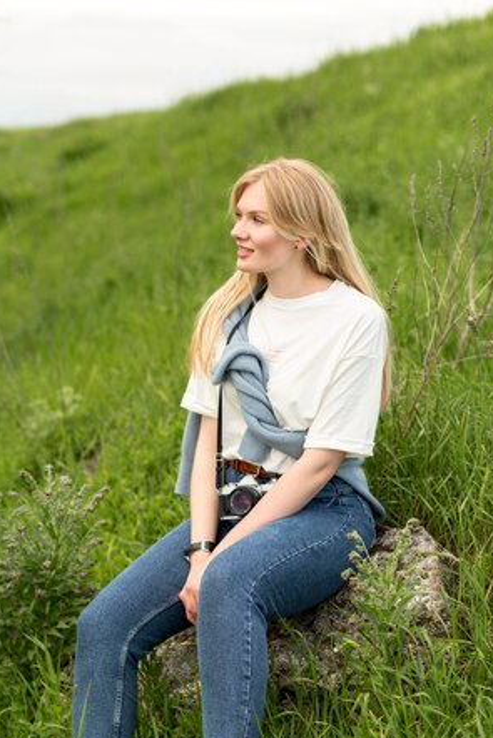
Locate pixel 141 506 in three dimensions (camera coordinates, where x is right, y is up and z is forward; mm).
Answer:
(-456, -597, 4723)

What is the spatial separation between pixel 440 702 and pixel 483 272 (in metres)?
3.28

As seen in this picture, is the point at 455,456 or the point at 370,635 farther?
the point at 455,456

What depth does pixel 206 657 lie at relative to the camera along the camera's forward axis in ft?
9.31

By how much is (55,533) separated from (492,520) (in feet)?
4.88

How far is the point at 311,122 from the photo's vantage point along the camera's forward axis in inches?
483

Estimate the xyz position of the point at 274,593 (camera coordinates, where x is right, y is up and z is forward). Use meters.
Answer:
(0.08, -0.61, 2.98)

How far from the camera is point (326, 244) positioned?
3.41 metres

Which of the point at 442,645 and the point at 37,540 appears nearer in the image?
the point at 442,645

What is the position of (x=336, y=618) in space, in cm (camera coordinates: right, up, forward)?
(27, -74, 324)

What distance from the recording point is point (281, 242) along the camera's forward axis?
3.39 m

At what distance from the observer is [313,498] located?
3.27 meters

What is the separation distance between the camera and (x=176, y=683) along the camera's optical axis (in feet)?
11.4

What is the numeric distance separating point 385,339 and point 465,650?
0.93 meters

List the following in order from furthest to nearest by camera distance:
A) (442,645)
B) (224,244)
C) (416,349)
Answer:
(224,244) → (416,349) → (442,645)

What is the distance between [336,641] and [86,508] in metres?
1.07

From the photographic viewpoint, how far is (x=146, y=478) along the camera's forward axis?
16.5 ft

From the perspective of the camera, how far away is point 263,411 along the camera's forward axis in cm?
331

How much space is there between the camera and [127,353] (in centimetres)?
668

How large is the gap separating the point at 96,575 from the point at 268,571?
1.60 meters

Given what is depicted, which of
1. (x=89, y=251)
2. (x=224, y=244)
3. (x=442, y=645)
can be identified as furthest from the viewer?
(x=89, y=251)

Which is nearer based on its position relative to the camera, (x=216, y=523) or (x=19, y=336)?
(x=216, y=523)

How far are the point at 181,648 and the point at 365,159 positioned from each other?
21.8 ft
